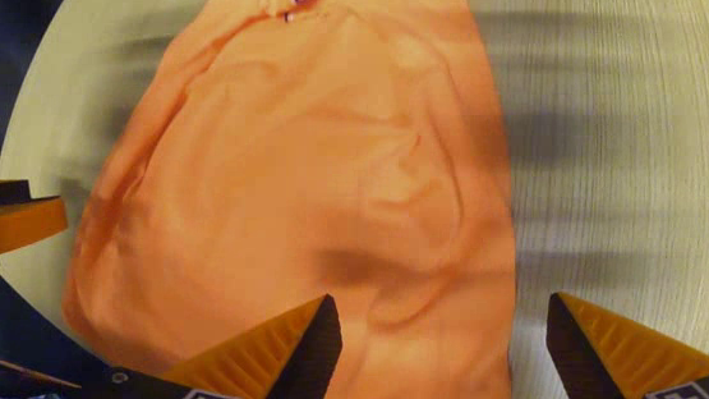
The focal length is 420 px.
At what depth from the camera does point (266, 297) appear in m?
0.221

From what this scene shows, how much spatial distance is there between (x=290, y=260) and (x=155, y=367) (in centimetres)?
14.7

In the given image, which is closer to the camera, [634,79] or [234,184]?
[634,79]

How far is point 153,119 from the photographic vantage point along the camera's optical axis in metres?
0.264

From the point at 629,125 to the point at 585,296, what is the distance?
0.104 metres

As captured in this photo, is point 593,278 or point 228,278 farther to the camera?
point 228,278

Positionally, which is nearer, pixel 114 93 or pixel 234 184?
pixel 234 184

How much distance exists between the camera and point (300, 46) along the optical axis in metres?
0.244

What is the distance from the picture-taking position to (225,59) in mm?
260

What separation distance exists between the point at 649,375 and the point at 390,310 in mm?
134

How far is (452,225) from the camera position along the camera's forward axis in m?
0.199

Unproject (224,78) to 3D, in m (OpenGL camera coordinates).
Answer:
(-0.090, 0.087, -0.256)

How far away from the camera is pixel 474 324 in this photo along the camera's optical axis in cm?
18.9

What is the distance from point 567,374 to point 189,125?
258 mm

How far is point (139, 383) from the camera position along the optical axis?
86mm

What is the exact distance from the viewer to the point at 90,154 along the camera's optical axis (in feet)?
1.061

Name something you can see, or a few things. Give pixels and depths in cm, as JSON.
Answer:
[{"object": "shirt", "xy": [314, 164], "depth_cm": 22.3}]

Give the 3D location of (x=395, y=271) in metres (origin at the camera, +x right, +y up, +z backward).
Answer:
(0.019, -0.041, -0.202)
